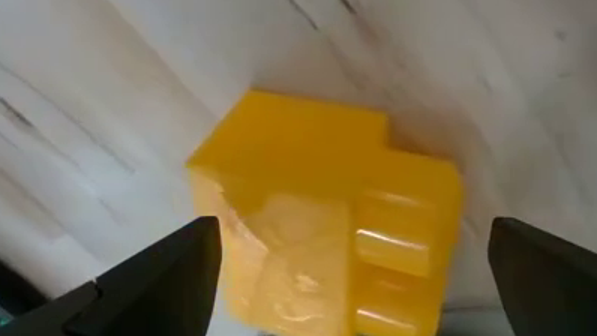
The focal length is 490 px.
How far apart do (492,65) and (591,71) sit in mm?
18

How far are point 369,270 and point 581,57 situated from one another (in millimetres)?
64

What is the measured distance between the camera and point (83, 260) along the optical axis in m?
0.244

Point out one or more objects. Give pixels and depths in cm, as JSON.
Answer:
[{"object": "yellow brick", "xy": [327, 237], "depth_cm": 10.6}]

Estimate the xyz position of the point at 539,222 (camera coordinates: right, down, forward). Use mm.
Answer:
(58, 13, 116)

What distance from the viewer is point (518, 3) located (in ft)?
0.277

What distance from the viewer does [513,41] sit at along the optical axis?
0.089m

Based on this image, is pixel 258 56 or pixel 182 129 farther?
pixel 182 129

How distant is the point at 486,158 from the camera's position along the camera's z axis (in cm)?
10.9

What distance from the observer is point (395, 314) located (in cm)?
11.5

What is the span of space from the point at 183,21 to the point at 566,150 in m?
0.092

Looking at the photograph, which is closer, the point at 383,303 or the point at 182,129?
the point at 383,303

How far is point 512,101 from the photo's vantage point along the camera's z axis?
9.8 cm

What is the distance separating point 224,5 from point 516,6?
0.062 meters

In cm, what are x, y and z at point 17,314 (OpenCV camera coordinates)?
(-16.7, 8.7, 29.6)

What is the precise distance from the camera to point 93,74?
0.477 feet

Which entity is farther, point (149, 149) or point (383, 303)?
point (149, 149)

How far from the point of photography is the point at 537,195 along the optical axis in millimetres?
110
